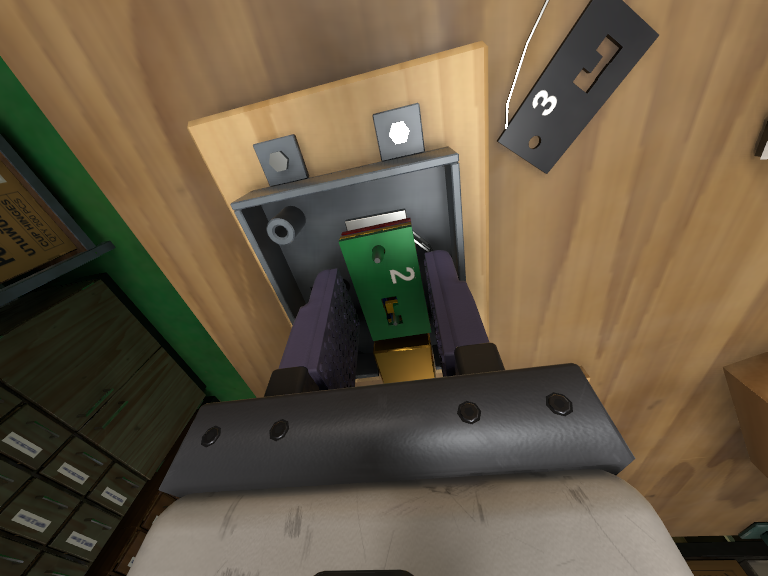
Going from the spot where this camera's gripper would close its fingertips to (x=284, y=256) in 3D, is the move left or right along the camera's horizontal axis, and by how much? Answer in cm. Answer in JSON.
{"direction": "left", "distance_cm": 5.2}

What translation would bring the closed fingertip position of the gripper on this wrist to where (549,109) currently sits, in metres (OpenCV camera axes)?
(0.074, -0.083, -0.006)

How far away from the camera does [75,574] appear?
95.2 centimetres

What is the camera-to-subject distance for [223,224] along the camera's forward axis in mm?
165

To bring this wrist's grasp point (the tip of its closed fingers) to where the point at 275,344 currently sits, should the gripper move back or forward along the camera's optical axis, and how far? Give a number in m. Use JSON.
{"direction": "forward", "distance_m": 0.089}

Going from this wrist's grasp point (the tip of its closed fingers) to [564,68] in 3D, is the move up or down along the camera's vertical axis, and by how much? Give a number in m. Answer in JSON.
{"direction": "up", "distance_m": 0.096}

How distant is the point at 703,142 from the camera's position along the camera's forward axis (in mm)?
133

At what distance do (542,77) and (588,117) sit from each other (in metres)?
0.03

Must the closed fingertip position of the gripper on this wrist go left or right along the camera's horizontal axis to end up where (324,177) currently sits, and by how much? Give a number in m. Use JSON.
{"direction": "left", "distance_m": 0.026}

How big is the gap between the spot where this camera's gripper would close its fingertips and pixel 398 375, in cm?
5.7

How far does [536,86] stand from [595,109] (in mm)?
30

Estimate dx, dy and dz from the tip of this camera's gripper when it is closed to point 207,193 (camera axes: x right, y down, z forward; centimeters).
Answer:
(-10.2, -5.5, 2.4)

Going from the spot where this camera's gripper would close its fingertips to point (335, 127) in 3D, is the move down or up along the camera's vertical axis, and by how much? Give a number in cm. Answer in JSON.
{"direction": "up", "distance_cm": 6.5}

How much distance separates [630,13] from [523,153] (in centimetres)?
5.7

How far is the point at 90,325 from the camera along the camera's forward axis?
1.10 m

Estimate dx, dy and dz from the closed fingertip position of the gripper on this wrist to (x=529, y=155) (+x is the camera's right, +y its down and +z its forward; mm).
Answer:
(70, -68, 5)

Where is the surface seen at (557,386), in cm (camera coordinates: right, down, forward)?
(3.7, 2.1, 5.8)

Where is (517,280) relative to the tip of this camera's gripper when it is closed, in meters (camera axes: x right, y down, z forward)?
(0.085, -0.006, 0.048)

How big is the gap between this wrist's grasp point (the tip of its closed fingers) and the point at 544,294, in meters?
0.12

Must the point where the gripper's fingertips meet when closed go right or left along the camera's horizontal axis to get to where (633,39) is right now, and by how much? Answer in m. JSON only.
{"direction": "right", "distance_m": 0.100}
